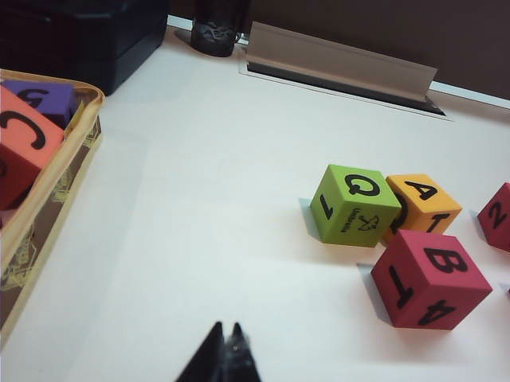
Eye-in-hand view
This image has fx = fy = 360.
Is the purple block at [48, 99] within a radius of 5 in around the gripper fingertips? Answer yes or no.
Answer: no
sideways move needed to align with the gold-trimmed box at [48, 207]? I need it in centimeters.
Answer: Looks like 12.9 cm to the left.
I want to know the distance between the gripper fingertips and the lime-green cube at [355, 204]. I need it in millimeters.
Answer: 210 mm, roughly.
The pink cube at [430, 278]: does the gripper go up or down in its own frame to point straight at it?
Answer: In the gripper frame, pointing straight at the pink cube at [430, 278] requires the gripper to move down.
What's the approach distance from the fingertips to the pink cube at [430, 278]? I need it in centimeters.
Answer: 11.5 cm along the approach axis.
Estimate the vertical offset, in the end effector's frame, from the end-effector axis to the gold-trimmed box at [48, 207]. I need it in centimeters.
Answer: For the arm to point straight at the gold-trimmed box at [48, 207], its up/down shift in the tool frame is 4.2 cm down.
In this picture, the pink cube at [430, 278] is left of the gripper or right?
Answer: That's right.
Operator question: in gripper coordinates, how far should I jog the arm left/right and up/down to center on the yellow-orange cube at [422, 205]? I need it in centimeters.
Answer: Go 14.2 cm to the right and 7.8 cm down.
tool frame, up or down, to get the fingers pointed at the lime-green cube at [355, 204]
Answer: In the gripper's own frame, the vertical direction toward the lime-green cube at [355, 204] is down.
